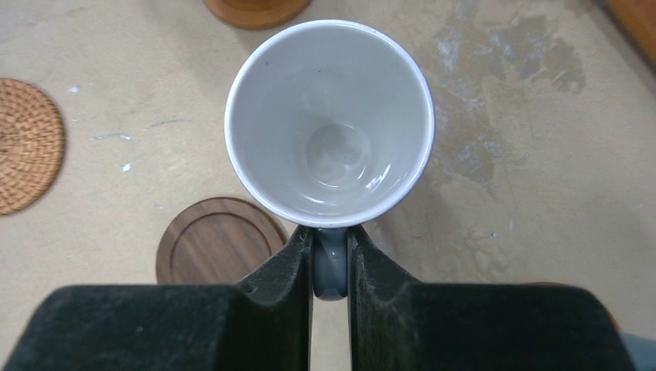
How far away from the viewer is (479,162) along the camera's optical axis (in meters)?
0.216

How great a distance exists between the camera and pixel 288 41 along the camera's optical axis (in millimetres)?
111

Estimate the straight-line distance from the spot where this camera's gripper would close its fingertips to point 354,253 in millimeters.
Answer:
47

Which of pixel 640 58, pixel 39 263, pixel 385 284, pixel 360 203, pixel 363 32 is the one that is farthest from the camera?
pixel 39 263

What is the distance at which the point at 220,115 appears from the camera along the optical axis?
230mm

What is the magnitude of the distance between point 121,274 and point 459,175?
238 millimetres

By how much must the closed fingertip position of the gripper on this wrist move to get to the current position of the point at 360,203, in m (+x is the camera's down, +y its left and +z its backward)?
(-0.010, -0.012, 0.018)

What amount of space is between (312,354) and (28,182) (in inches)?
9.03

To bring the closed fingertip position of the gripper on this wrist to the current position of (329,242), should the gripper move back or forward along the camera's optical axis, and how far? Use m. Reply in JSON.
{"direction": "back", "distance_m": 0.022}

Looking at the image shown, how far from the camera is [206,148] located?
0.754 ft

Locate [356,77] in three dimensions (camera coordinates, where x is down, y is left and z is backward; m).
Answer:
(-0.044, -0.008, -0.130)

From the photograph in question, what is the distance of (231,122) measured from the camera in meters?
0.110

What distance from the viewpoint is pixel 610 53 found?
0.214m

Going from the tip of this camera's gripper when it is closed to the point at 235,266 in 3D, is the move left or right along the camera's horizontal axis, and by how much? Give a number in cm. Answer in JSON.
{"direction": "left", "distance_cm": 6.2}

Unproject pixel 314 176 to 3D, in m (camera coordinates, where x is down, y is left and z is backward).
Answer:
(-0.007, 0.010, -0.167)

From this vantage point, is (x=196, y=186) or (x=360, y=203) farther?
(x=196, y=186)

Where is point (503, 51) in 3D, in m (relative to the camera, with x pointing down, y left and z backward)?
(-0.092, -0.111, -0.219)

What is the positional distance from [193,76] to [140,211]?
101 millimetres

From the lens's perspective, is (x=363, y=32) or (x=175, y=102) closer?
(x=363, y=32)

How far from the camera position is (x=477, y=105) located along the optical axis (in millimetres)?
218

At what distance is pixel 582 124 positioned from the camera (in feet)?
0.697

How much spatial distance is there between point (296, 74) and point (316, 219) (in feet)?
0.184

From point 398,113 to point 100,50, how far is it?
0.236m

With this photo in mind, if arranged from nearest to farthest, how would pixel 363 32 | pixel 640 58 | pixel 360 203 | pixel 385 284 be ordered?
pixel 385 284 < pixel 363 32 < pixel 360 203 < pixel 640 58

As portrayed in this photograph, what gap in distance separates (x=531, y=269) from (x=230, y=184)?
202 mm

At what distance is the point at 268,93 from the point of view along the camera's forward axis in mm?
123

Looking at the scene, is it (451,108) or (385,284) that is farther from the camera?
(451,108)
